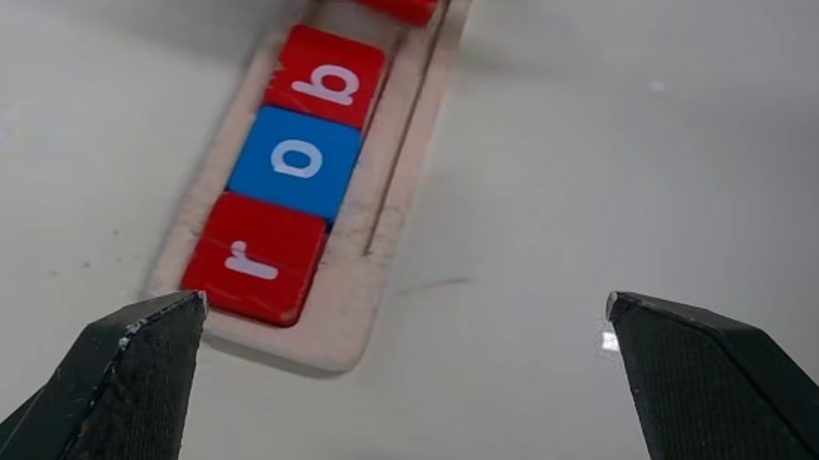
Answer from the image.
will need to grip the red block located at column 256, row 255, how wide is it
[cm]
3.1cm.
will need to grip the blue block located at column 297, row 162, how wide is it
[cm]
3.1cm.
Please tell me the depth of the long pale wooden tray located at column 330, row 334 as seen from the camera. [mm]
152mm.
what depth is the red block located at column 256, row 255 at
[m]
0.154m.
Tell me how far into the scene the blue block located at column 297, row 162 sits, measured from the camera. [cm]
16.5cm.
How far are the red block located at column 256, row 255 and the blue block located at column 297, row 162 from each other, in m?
0.030m.
